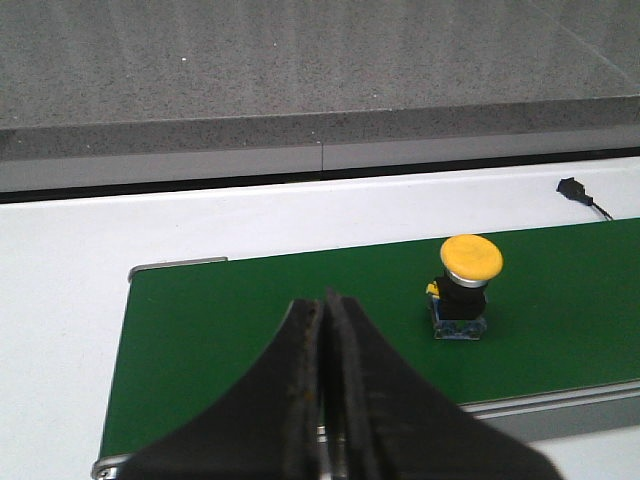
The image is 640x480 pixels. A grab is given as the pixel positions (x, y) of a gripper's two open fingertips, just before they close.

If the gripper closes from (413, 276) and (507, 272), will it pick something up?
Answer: Yes

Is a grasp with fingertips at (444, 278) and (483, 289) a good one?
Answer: No

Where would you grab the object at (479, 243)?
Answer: [[419, 271], [510, 298]]

